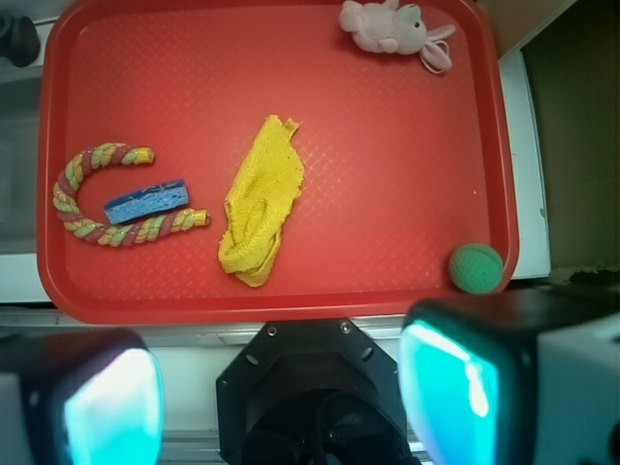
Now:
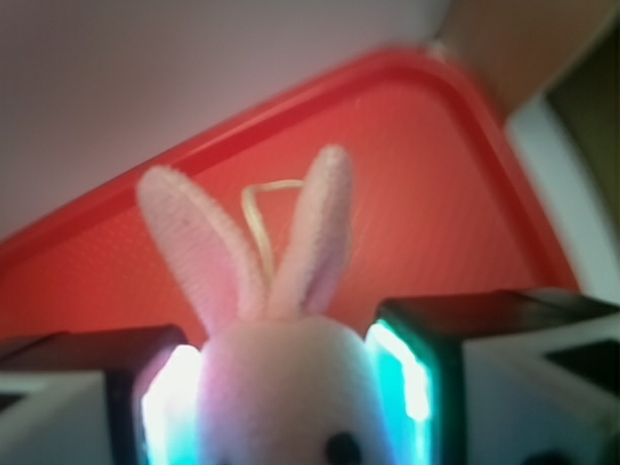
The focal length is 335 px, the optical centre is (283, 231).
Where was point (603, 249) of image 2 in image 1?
[531, 166]
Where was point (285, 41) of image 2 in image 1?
out of view
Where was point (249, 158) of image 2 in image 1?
[328, 6]
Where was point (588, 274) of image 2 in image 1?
[515, 176]
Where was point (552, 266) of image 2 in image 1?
[495, 149]
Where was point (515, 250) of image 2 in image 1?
[476, 135]
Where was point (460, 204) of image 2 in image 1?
[454, 93]
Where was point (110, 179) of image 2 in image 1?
out of view
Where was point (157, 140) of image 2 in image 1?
out of view
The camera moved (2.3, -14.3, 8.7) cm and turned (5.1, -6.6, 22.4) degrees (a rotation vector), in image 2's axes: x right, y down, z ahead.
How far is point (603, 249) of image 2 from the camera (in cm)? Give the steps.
Match in image 1: (531, 166)
Lens distortion: too large to triangulate
Estimated depth ≈ 20.3 cm
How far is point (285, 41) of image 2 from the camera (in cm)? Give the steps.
Match in image 1: out of view, so can't triangulate
Estimated depth ≈ 19.7 cm
